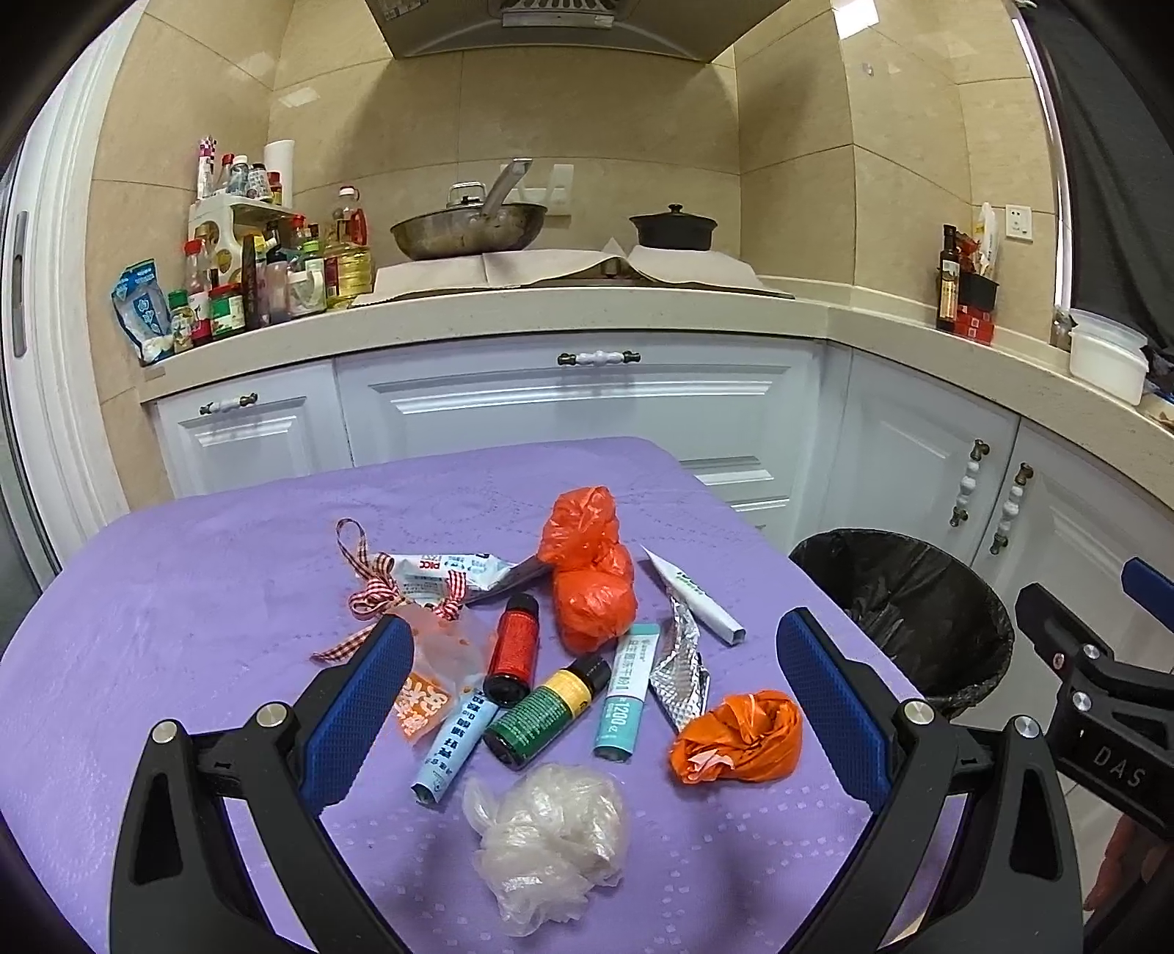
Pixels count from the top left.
Q: Which way should the camera pan to push the bin at 931,614 out of the frame as quickly as possible: left or right?
A: left
Q: Turning the camera which way, right or left, would fail to move the bin at 931,614 toward the centre of the frame?
A: left
